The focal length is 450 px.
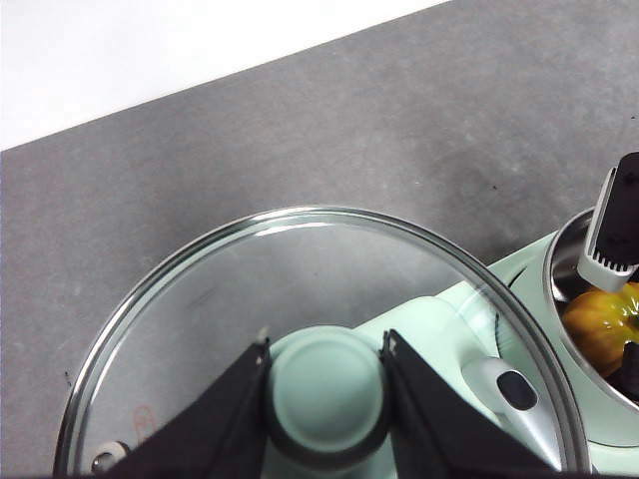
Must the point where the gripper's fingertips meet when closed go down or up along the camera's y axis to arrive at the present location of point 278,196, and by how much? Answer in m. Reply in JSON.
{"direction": "up", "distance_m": 0.077}

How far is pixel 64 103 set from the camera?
0.479 m

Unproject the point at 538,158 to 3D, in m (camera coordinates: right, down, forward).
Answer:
(0.243, -0.094, 0.524)

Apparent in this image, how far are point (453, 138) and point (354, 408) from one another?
0.483 m

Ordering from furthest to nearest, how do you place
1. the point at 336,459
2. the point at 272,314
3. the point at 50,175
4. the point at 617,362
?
the point at 50,175, the point at 272,314, the point at 617,362, the point at 336,459

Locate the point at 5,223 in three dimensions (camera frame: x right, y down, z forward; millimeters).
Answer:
(-320, -17, 453)

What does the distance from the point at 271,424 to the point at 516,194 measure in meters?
0.466

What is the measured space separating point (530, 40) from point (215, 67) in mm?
424

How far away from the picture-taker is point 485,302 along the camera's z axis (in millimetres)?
156

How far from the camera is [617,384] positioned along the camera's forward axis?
0.275 metres

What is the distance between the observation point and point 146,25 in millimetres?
451

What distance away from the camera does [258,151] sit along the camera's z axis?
0.511 metres

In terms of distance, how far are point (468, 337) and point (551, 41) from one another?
50.5 cm

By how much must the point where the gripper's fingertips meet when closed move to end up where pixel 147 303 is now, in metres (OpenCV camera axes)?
(-0.060, -0.009, 0.026)

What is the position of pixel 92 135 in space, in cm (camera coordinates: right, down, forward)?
(-26.2, -11.7, 50.9)

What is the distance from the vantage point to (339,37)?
60.8cm

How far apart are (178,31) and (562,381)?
18.95 inches

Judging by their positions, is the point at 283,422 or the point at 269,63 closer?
the point at 283,422

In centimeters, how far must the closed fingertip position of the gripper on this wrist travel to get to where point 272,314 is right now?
29.6

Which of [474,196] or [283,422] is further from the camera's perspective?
[474,196]

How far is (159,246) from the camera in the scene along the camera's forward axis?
447 millimetres

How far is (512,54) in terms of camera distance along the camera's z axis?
60.6 cm

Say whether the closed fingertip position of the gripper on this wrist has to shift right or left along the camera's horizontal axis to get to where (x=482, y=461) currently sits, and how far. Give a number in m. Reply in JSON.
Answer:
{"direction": "right", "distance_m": 0.022}

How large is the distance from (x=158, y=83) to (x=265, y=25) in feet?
0.458

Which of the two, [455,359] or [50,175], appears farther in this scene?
[50,175]

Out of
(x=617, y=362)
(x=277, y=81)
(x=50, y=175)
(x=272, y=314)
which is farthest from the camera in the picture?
(x=277, y=81)

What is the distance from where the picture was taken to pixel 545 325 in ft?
0.952
